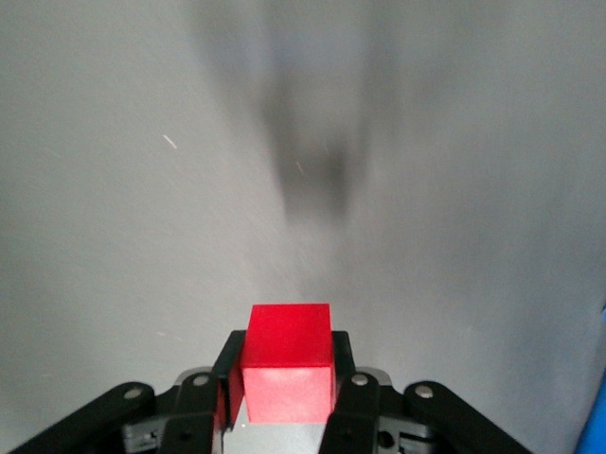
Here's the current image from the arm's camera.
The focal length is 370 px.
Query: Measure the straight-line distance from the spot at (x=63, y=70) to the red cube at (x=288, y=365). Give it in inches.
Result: 6.8
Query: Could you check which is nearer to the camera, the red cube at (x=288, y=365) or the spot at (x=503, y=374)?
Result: red cube at (x=288, y=365)
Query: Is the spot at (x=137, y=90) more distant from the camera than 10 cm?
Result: Yes.
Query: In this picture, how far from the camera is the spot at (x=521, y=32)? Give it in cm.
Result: 17.1
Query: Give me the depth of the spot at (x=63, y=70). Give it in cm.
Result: 17.4
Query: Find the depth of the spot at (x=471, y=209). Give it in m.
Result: 0.219
